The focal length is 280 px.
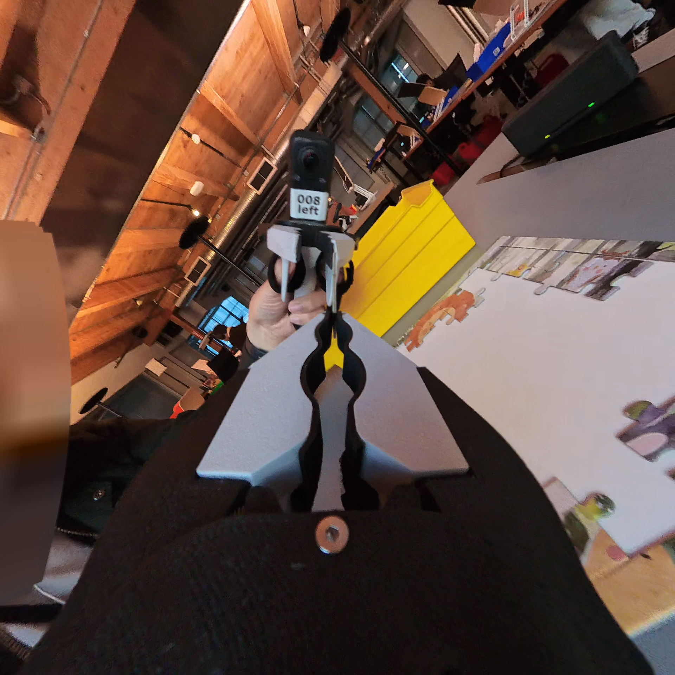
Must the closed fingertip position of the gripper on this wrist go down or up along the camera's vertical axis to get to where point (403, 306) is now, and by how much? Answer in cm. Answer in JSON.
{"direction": "up", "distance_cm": 3.2}

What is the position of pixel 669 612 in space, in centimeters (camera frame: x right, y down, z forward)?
(10.4, 8.7, 8.9)

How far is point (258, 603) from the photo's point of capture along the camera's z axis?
0.043 metres

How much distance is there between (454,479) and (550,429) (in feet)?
0.417

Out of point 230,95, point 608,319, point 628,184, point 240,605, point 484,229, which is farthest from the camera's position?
point 230,95

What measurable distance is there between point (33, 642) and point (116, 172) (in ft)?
11.762

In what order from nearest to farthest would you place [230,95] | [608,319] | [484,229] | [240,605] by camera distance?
[240,605], [608,319], [484,229], [230,95]

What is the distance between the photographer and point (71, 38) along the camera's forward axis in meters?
2.131

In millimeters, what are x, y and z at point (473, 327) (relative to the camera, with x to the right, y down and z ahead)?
(127, -10, 265)

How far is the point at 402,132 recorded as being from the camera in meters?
4.086

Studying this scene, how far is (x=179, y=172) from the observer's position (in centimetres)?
432.5

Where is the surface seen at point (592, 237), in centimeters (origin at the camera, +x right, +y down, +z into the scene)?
(19.5, -7.7, 21.7)

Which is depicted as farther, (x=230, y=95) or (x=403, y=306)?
(x=230, y=95)

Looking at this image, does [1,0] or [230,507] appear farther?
[1,0]

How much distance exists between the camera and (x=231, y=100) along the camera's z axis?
465.7cm

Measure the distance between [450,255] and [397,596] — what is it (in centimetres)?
39.7

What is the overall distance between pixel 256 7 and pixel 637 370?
574.7 centimetres

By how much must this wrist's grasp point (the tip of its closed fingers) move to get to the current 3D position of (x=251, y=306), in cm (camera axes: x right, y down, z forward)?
(-9.6, -2.2, 16.8)

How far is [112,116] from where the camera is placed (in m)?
2.478

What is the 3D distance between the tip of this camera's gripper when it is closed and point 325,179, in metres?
0.201

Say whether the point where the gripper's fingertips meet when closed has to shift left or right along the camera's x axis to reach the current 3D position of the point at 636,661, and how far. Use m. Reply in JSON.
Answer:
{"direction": "right", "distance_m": 0.044}

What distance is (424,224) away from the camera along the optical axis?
363 millimetres

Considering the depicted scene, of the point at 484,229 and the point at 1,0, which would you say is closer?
the point at 484,229

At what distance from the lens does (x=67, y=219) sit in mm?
2808

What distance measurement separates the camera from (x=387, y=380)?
90mm

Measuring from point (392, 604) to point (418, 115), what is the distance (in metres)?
5.383

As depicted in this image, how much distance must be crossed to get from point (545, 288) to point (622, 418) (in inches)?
4.80
